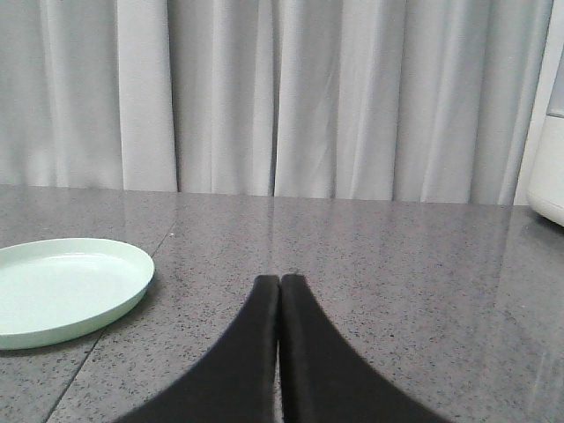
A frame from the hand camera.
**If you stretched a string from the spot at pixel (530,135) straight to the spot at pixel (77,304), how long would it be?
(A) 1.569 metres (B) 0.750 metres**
(B)

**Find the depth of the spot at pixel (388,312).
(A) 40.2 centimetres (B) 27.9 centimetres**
(A)

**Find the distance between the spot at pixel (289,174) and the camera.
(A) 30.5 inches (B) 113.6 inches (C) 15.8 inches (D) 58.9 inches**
(A)

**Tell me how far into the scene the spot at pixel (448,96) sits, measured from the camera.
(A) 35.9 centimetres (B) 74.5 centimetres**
(B)

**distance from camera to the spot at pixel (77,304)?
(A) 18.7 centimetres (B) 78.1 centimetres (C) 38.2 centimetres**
(C)

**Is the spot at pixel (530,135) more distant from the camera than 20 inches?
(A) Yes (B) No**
(A)

